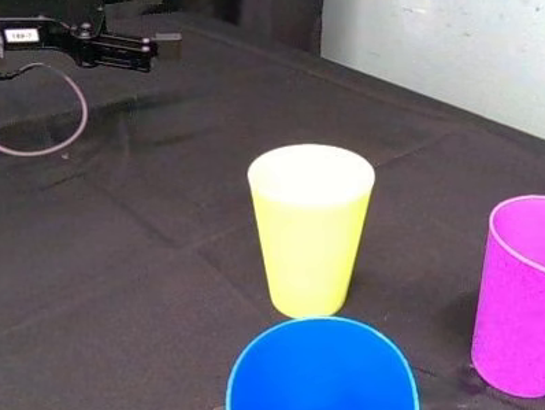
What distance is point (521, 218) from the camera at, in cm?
Roughly 25.6 cm.
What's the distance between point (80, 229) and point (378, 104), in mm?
roughly 330 mm
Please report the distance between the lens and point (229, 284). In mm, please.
328 mm.
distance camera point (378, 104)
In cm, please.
Approximately 56.7 cm.
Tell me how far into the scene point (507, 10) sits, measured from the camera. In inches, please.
Close to 30.0 in.
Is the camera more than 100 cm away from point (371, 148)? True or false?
false
